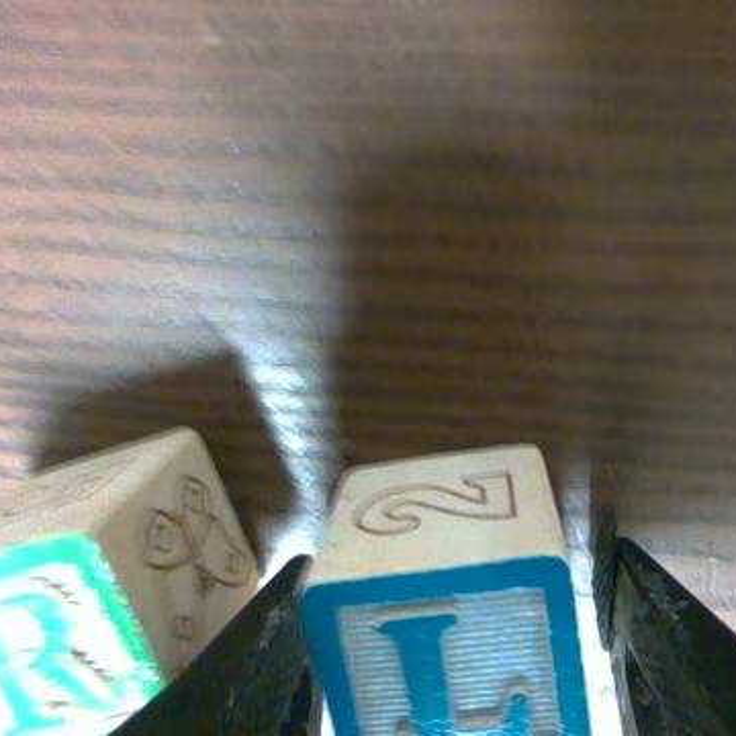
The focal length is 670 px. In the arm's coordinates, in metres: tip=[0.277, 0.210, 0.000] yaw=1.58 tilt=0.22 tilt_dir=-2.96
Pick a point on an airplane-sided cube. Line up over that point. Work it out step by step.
Airplane-sided cube: at (438, 604)
Spot straight below the gripper: (446, 608)
Offset right in the image ≈ -0.001 m
Offset up in the image ≈ 0.013 m
Image right, in the arm's axes = (cos(yaw), sin(yaw)) = (cos(1.58), sin(1.58)) = (-0.009, 1.000)
Image up, in the arm's axes = (-sin(yaw), cos(yaw)) = (-1.000, -0.009)
Move = offset right · image right + offset up · image up = -0.001 · (-0.009, 1.000) + 0.013 · (-1.000, -0.009) = (-0.013, -0.001) m
New position = tip + move = (0.277, 0.210) + (-0.013, -0.001) = (0.264, 0.209) m
Distance to move = √((-0.013)² + (-0.001)²) = 0.013 m
Already lined up (within 0.02 m)? 0.013 < 0.02, so yes
